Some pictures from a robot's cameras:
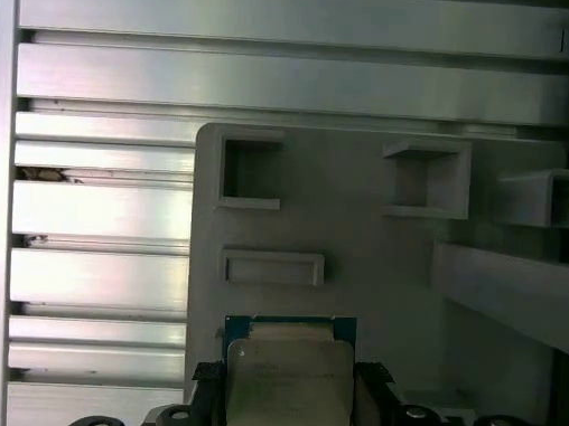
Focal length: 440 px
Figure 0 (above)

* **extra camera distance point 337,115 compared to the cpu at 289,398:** 4.7 in
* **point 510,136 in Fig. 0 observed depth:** 10.7 in
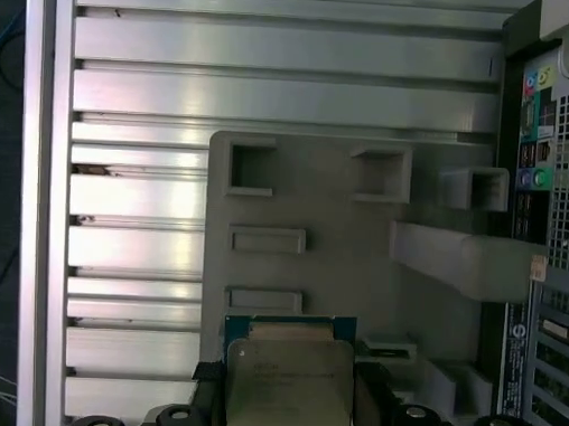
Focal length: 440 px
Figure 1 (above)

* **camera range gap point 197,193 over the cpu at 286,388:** 7.5 in
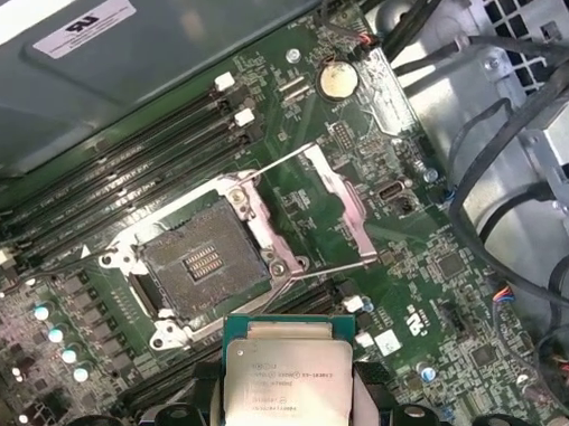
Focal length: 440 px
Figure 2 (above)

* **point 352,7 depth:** 9.5 in
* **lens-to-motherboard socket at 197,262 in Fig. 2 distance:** 9.8 in
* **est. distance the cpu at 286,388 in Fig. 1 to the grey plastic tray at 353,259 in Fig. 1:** 8.0 in
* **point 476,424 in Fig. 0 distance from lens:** 4.2 in
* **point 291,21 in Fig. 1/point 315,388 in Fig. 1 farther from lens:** Point 291,21 in Fig. 1
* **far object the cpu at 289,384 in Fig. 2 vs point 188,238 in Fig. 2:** Point 188,238 in Fig. 2
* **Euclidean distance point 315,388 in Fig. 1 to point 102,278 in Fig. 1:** 9.6 in
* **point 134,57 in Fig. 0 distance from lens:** 9.9 in
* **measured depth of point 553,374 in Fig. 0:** 10.6 in
